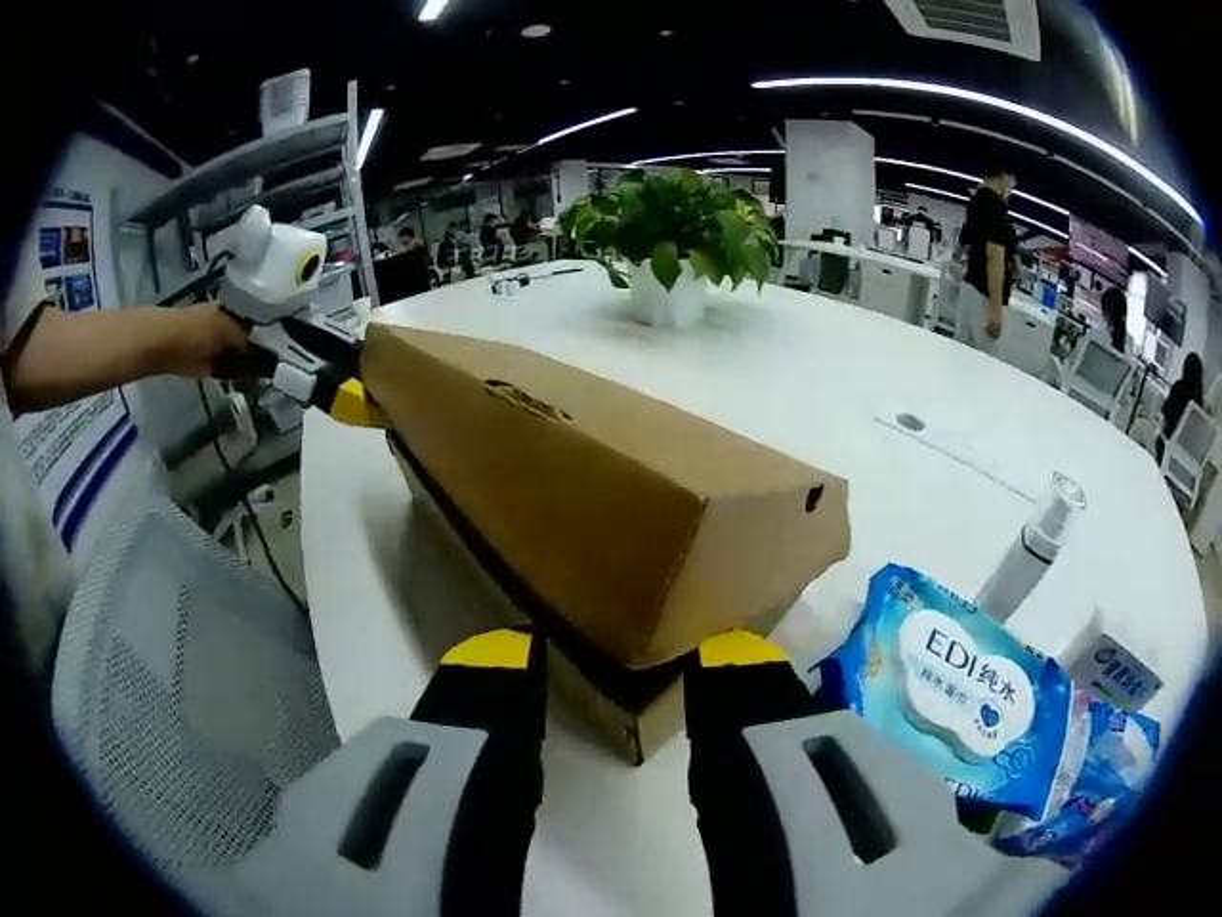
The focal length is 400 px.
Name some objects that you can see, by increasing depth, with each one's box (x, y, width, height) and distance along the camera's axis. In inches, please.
1. green potted plant: [559, 170, 218, 157], 22.0 in
2. white pillar: [785, 120, 91, 125], 146.5 in
3. white pillar: [550, 160, 40, 56], 217.4 in

